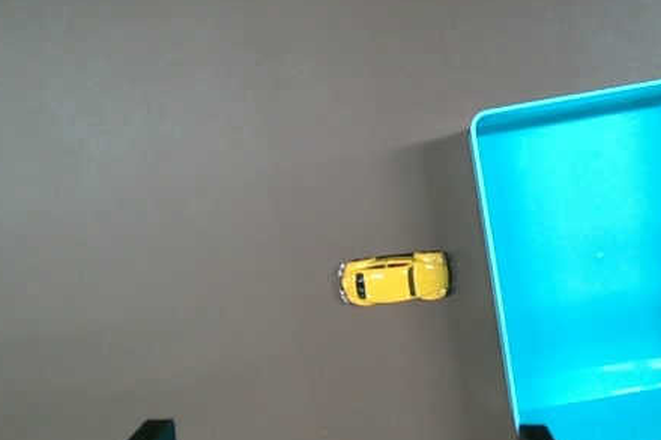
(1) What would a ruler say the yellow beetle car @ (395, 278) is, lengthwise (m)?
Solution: 0.106
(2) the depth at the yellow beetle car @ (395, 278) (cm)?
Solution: 55.7
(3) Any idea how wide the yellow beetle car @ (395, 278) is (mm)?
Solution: 44
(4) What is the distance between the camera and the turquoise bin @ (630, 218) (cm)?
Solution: 57.4
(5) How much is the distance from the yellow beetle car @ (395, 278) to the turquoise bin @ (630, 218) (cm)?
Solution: 24.0
